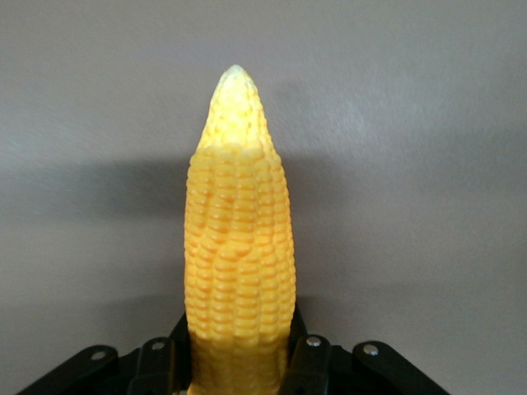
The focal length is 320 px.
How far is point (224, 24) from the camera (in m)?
0.13
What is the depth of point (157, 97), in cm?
13.7
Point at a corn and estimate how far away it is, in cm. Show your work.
Pixel: (240, 280)
Edge pixels: (184, 230), (291, 230)
Size in the image = 291 - 184 = 107 px
True size ≈ 4.1 cm
Distance from the camera = focal length * true size / size in the image = 320 * 4.1 / 107 = 12.3 cm
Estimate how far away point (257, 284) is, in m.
0.12
